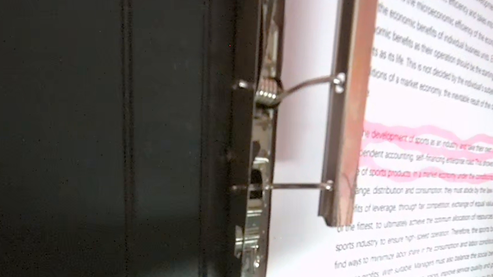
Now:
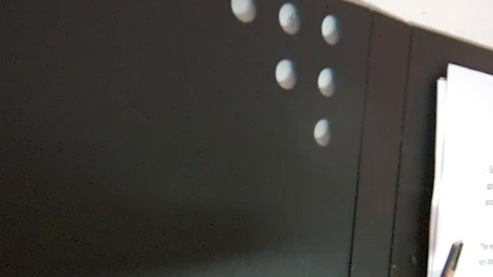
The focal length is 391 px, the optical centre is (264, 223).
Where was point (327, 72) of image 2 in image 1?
out of view
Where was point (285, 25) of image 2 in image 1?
out of view
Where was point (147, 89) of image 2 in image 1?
out of view
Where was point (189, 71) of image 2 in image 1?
out of view
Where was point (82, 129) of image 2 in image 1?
out of view
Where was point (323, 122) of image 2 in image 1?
out of view
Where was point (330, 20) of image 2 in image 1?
out of view
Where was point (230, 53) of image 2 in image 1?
out of view
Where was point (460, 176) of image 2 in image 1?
out of view
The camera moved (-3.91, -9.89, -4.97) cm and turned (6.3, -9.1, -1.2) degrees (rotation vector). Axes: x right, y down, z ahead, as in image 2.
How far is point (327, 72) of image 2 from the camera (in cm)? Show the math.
Same point in image 1: out of view, so can't triangulate
Estimated depth ≈ 12.9 cm
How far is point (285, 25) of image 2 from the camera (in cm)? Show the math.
Same point in image 1: out of view, so can't triangulate
Estimated depth ≈ 12.0 cm
